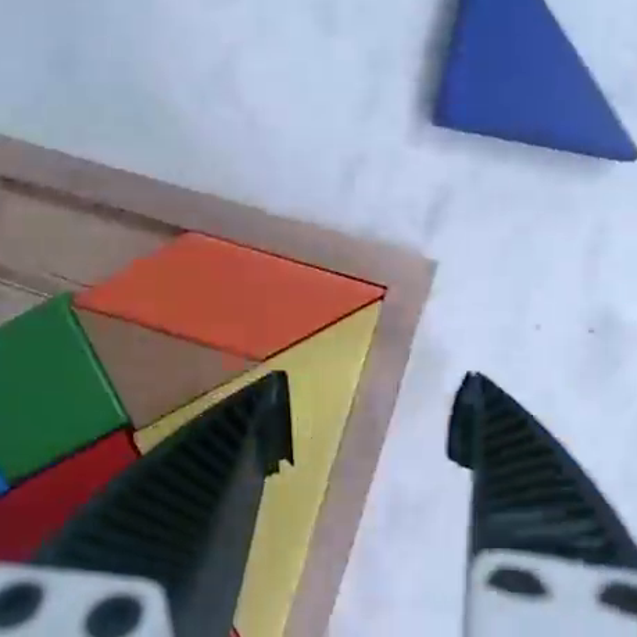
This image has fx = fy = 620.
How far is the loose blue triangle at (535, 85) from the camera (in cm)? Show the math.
Real size ≈ 3.0 cm
Edges: (525, 143), (550, 11)
Size in the image = √((550 − 525)² + (143 − 11)²) = 134 px
Distance = focal length × real size / size in the image = 620 × 3.0 / 134 = 13.9 cm
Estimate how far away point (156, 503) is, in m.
0.092
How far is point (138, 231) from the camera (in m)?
0.152
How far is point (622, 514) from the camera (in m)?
0.156
